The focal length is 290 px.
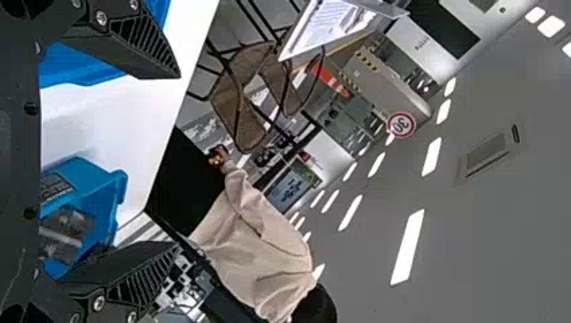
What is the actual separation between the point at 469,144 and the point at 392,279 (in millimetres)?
2509

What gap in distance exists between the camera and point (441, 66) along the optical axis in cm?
852.6

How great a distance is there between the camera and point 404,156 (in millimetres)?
6656

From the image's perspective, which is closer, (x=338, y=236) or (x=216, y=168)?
(x=216, y=168)

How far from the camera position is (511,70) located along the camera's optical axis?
207.74 inches

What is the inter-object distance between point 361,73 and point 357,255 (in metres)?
5.065

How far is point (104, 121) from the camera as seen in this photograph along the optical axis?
444 mm

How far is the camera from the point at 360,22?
1.670 meters

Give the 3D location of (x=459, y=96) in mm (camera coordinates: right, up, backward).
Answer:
(4054, 1501, -6742)

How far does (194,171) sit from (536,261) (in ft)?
8.029

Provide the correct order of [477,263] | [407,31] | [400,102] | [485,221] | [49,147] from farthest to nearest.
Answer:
[407,31] → [400,102] → [485,221] → [477,263] → [49,147]

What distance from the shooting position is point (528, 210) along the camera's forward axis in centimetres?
249.8

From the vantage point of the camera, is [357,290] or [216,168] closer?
[216,168]

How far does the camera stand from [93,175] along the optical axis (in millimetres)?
429

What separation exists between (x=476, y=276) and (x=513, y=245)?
15.30 inches

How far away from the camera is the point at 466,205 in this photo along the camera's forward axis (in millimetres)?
3280

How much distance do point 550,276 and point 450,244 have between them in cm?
108.6

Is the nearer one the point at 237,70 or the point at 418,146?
the point at 237,70

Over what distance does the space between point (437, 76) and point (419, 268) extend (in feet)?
24.022

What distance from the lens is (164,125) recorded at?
0.617m

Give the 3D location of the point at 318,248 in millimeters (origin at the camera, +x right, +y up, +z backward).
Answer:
(746, -2012, -6659)

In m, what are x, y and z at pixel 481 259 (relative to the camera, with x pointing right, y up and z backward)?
(1.701, -0.860, -2.512)

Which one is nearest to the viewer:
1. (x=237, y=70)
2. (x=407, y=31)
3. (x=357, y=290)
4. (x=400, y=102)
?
(x=237, y=70)
